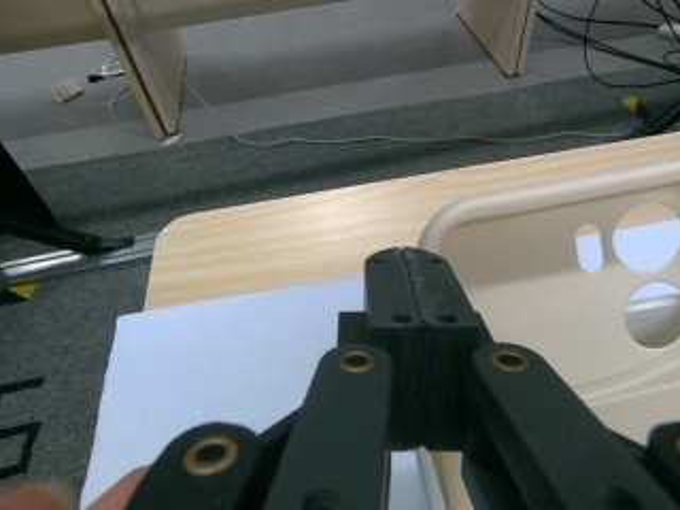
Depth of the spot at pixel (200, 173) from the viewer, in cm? Close to 131.0 cm.
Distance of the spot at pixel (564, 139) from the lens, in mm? The depth is 1022 mm.
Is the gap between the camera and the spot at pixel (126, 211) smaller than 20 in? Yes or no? No.
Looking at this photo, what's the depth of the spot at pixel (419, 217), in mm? Somewhere near 301 mm.
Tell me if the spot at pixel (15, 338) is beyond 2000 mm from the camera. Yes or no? No.
